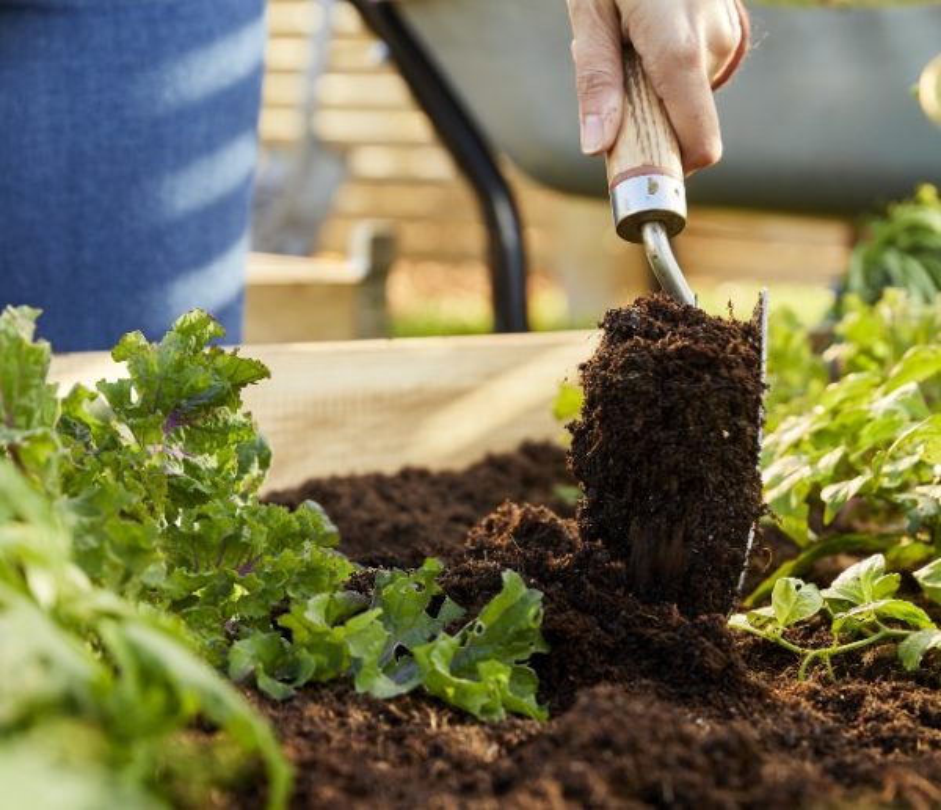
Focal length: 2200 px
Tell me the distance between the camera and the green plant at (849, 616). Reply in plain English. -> The distance from the camera to the green plant at (849, 616) is 1023 millimetres.
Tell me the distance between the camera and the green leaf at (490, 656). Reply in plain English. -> The distance from the camera to the green leaf at (490, 656) is 923 millimetres.
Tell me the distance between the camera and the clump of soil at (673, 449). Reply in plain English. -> The distance from the camera to the clump of soil at (673, 449) is 976 millimetres.
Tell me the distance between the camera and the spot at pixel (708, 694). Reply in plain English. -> The distance from the camera to the spot at pixel (708, 694) is 939 millimetres.
